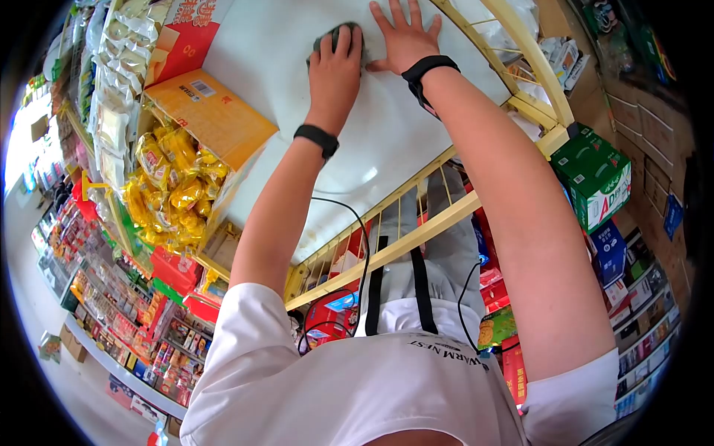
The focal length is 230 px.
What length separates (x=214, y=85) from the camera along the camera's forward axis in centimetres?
37.1

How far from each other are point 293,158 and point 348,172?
0.776 feet

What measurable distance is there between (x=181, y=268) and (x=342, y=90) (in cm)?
78.3

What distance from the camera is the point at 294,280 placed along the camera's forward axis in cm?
74.6

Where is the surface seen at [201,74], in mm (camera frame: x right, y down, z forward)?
(-339, -302, 360)

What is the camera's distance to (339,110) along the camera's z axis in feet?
1.044

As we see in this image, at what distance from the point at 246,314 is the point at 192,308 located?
55.8cm

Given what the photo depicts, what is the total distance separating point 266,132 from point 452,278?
553 millimetres

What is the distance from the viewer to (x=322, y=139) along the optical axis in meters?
0.309

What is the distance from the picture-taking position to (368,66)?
1.131 ft

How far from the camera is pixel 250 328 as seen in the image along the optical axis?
0.186 meters

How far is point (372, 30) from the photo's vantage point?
31.8cm

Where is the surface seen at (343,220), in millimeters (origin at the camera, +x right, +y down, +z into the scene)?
(-26, 29, 601)

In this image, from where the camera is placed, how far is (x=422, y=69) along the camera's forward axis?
0.682 ft

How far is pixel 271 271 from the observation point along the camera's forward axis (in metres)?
0.251

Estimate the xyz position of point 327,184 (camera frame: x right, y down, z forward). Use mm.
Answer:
(-59, -59, 528)

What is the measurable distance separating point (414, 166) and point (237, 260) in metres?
0.378
